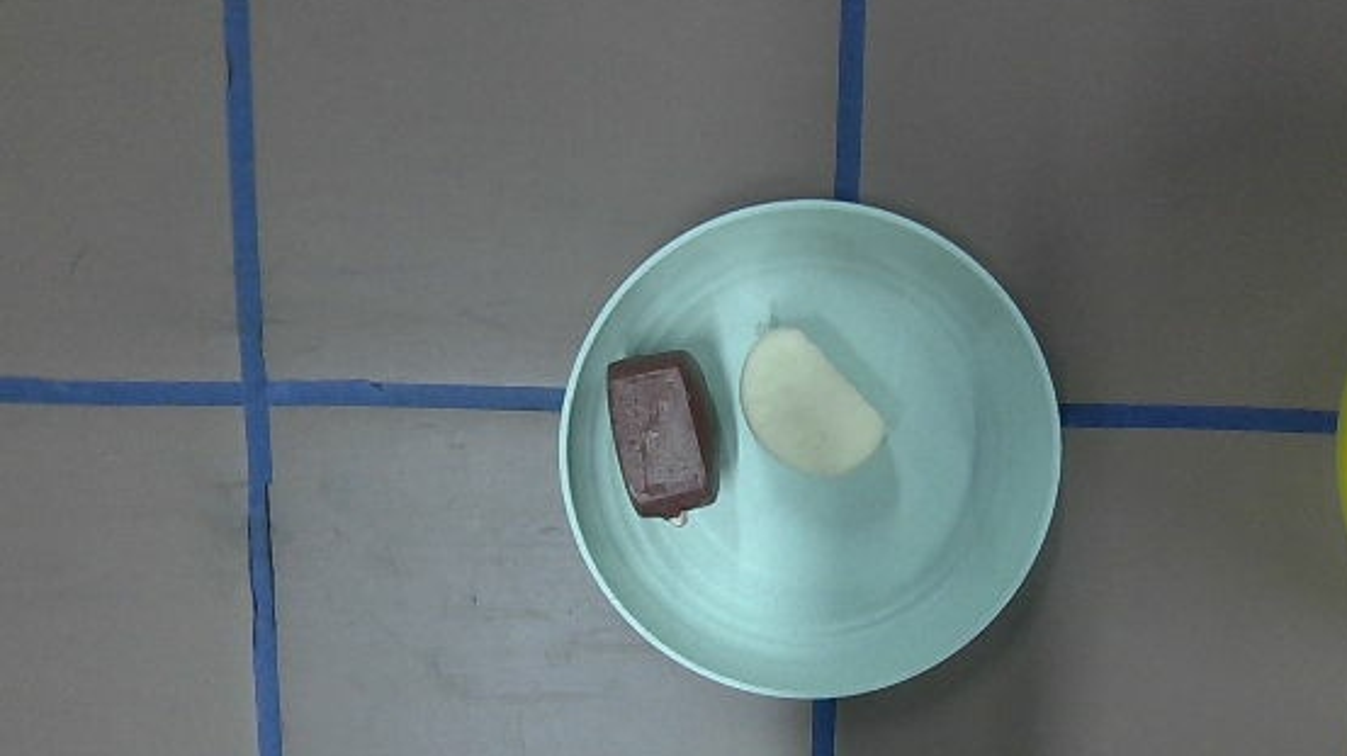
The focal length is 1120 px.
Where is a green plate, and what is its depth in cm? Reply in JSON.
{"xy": [808, 587], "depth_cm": 47.9}
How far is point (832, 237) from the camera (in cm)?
44.6
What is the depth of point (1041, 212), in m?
0.458
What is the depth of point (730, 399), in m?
0.467
